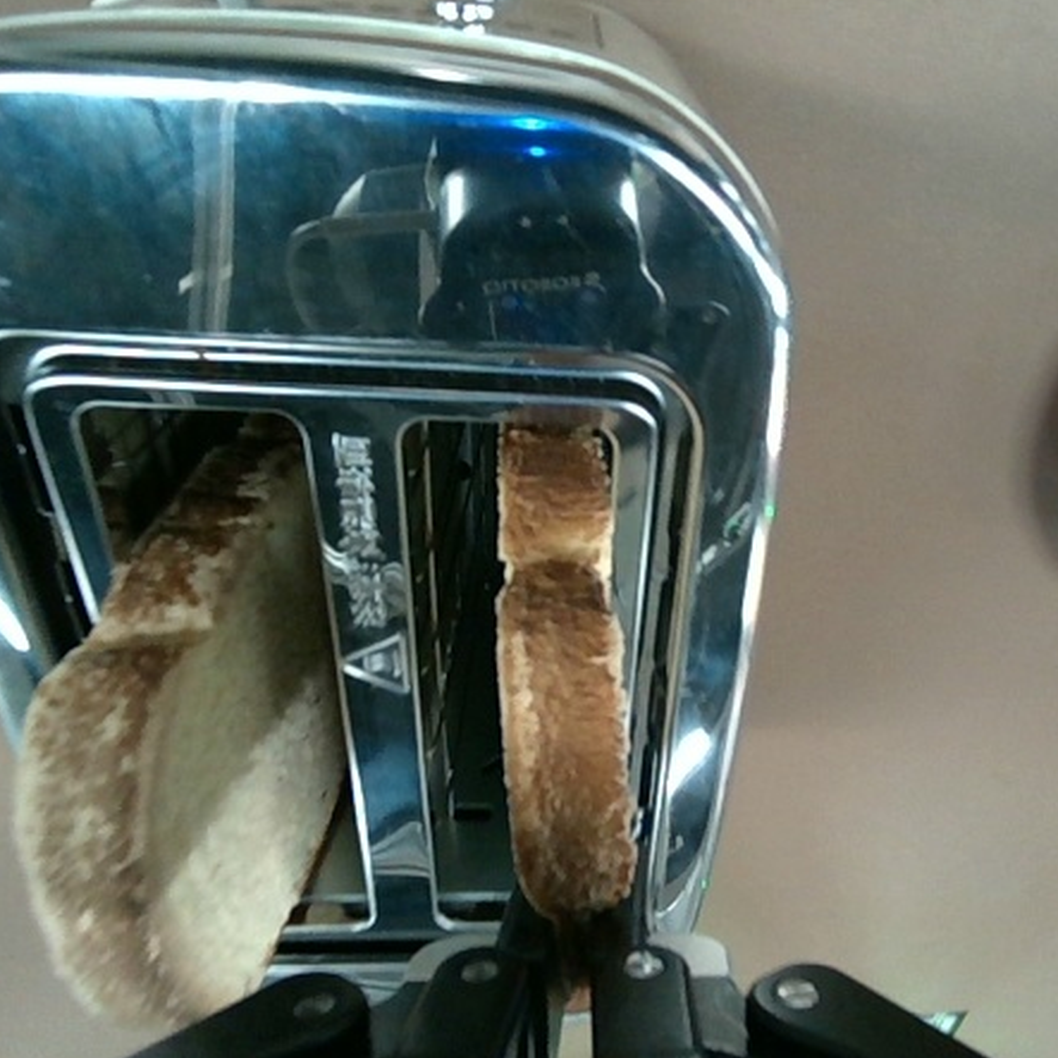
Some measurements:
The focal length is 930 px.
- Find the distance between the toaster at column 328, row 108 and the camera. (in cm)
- approximately 12.6 centimeters
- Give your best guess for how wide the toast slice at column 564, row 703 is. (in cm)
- approximately 1.8 centimeters
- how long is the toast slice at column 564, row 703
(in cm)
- approximately 7.9 centimeters
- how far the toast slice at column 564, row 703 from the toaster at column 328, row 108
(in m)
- approximately 0.088 meters
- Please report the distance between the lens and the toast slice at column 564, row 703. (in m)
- approximately 0.128 meters
